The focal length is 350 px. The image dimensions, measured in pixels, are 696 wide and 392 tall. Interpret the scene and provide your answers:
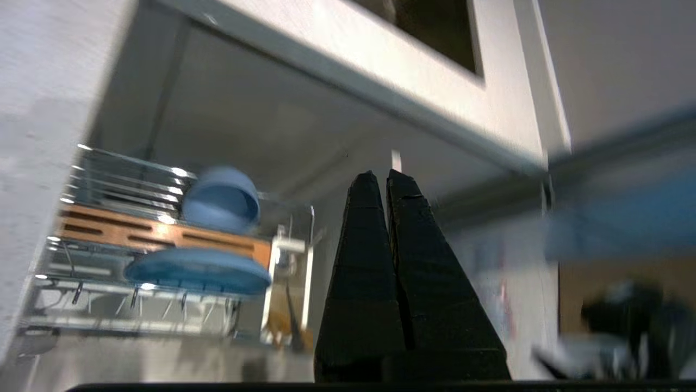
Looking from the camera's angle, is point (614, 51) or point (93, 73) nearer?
point (93, 73)

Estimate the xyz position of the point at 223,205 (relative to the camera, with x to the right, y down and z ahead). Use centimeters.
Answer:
(-19.0, 1.1, 54.6)

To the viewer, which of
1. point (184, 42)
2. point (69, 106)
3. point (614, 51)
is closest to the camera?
point (69, 106)

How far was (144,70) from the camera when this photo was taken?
0.441 meters

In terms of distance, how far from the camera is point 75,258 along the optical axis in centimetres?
44.2

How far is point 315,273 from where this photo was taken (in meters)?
0.587

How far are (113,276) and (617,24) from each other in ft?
2.834

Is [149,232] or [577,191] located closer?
[149,232]

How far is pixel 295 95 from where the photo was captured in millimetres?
482

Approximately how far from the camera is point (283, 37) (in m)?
0.389

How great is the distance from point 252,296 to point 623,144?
2.106 feet

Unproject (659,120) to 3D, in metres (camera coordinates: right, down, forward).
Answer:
(0.472, -0.117, 0.531)

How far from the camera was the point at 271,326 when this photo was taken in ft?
1.702

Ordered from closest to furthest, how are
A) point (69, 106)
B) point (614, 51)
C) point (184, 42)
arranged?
point (69, 106) → point (184, 42) → point (614, 51)

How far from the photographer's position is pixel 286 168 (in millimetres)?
701

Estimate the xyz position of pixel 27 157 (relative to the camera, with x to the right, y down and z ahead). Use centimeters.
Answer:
(-20.1, -2.5, 22.3)

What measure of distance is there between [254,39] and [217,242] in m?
0.282

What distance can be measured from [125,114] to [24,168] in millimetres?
361

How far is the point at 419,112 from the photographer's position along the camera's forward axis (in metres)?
0.506

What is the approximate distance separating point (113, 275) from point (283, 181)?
0.363m

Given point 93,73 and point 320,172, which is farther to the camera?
point 320,172

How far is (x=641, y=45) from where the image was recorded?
0.556 m

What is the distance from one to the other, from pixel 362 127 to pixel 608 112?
1.363 feet
